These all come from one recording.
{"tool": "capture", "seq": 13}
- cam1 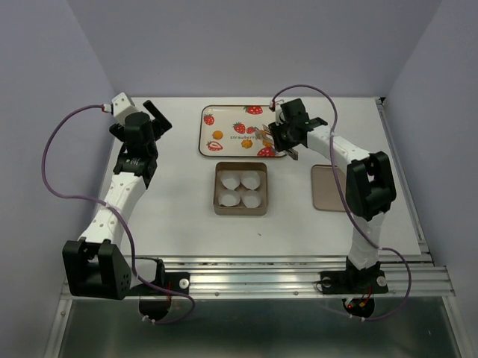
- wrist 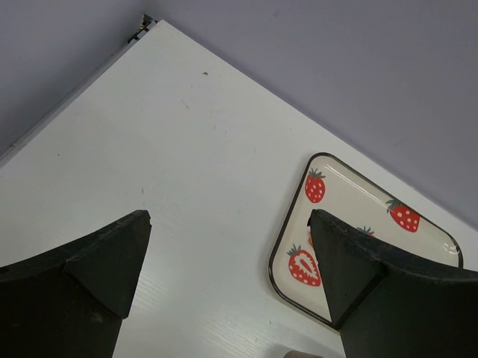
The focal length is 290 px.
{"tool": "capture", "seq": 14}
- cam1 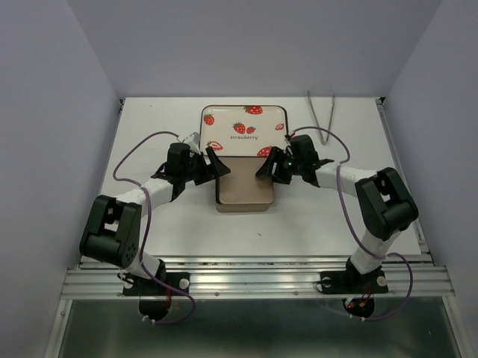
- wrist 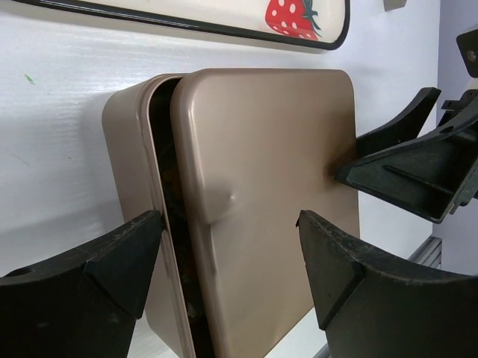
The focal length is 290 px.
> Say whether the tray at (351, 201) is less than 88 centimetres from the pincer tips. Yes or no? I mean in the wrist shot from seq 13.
yes
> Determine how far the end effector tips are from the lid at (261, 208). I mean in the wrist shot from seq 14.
It's 3 centimetres.
